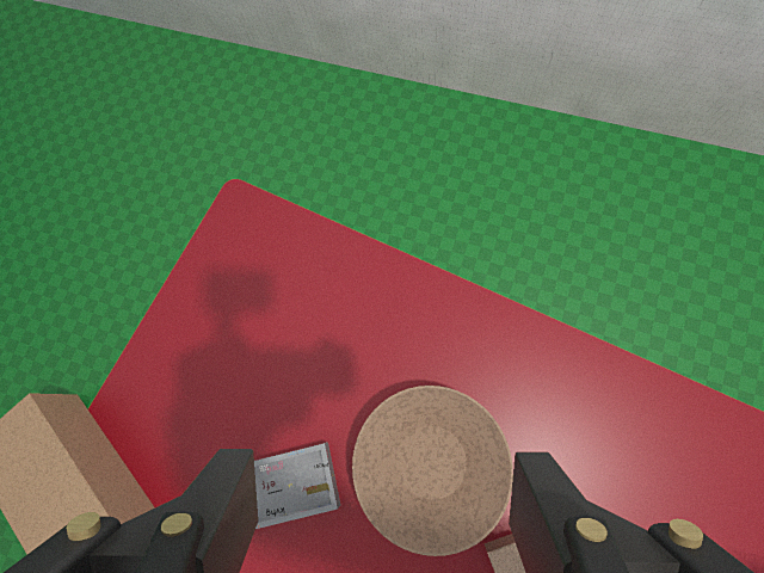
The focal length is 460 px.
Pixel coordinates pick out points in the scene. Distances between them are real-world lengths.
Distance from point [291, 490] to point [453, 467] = 14.9 centimeters
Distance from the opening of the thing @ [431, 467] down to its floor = 3.6 centimeters
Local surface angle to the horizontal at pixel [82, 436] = 90 degrees
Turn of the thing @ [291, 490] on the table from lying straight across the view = 14 degrees
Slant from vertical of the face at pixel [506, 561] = 90 degrees
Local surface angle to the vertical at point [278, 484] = 90 degrees
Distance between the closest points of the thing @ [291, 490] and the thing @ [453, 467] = 3.2 centimeters
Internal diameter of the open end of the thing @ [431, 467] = 12.9 centimeters
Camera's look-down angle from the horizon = 75 degrees
